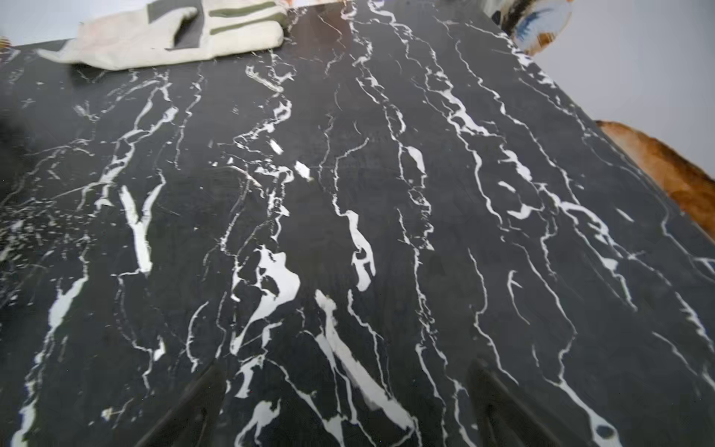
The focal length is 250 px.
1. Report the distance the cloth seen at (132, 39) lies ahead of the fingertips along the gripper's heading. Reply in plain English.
Along the gripper's pointing direction, the cloth seen at (132, 39) lies ahead of the fingertips by 262 millimeters.
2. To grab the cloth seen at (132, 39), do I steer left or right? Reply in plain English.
To line up with the cloth seen at (132, 39), the gripper must shift left.
